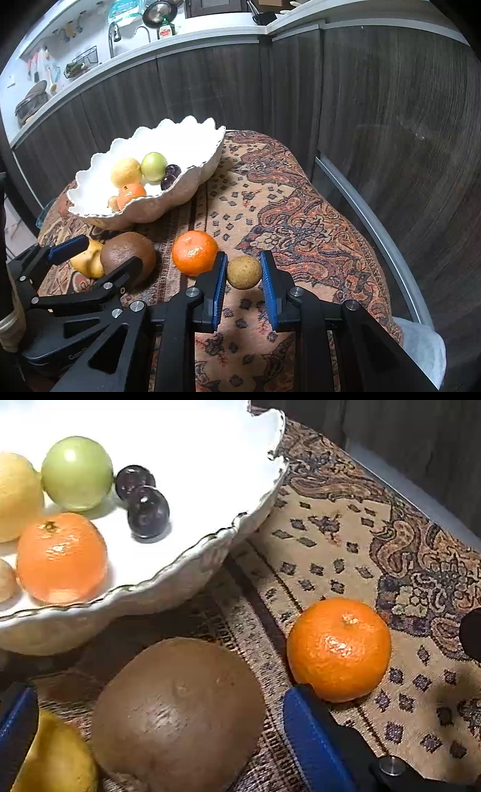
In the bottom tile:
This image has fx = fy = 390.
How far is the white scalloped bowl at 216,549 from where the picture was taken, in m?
0.134
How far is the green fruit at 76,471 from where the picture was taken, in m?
0.202
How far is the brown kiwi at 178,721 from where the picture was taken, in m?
0.110
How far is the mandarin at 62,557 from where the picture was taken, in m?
0.161
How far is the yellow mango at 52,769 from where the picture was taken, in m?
0.109
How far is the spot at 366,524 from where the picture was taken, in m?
0.255
